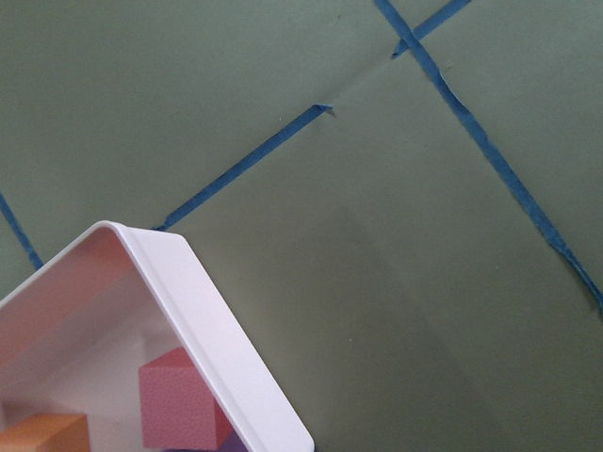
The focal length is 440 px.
Guess how far the spot at pixel 531,302 is from the lens.
Depth: 0.332 metres.
Tell me the distance between the camera and the spot at pixel 338,96.
Estimated at 0.362 metres.
For this image, determine the depth of the spot at pixel 322,250.
Its depth is about 0.366 metres.
how far the spot at pixel 258,420 from the spot at pixel 146,176
Roughly 0.234 metres.
Camera distance of the spot at pixel 146,176?
Looks like 0.400 metres.
